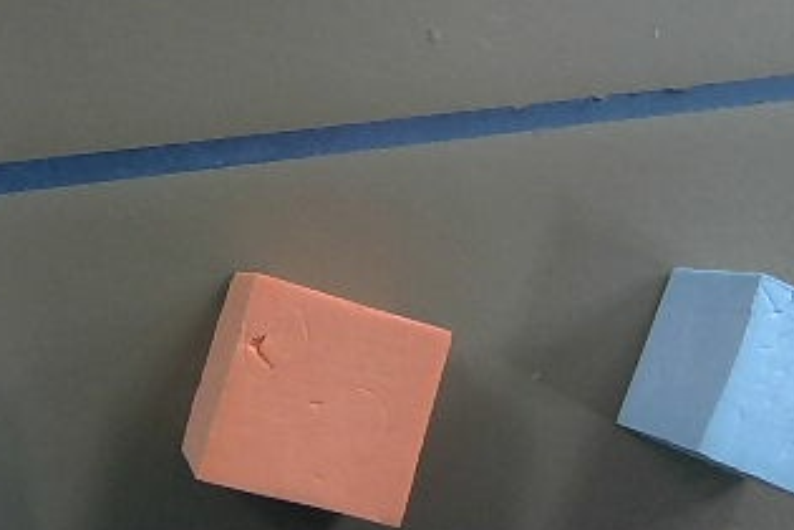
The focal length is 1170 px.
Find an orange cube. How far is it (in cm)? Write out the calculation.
Position in the image: (311, 412)
Edge pixels: (288, 498), (341, 298)
Apparent span = √((341 - 288)² + (498 - 298)²) = 207 px
True span ≈ 5.9 cm
Distance from the camera = focal length × true span / apparent span = 1170 × 5.9 / 207 = 33.3 cm
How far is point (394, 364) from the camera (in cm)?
34.6
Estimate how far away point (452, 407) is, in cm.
41.1
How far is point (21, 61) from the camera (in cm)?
37.9
